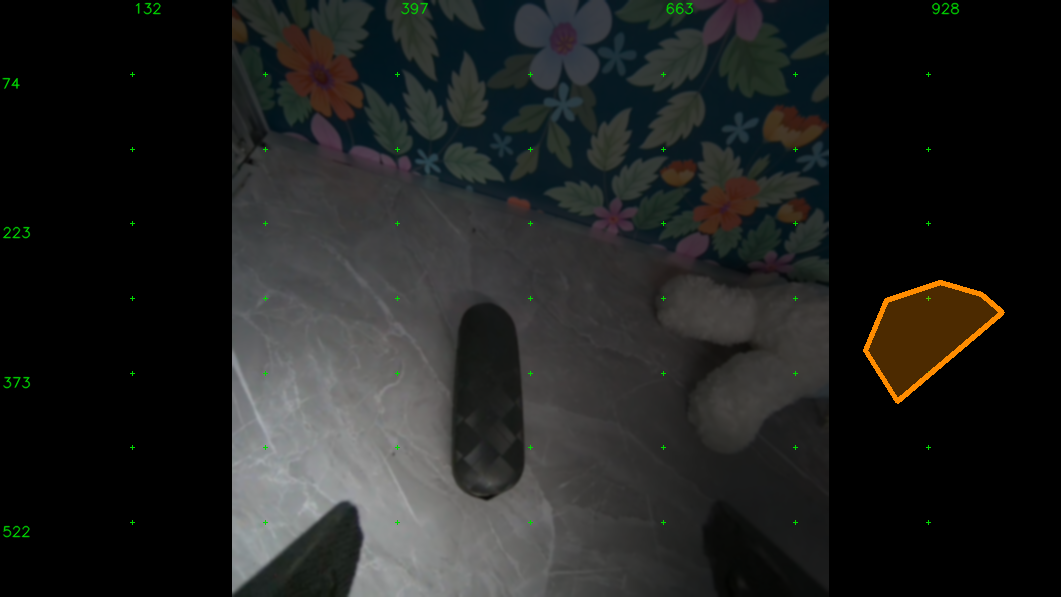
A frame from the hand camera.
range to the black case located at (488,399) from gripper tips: 8.5 inches.
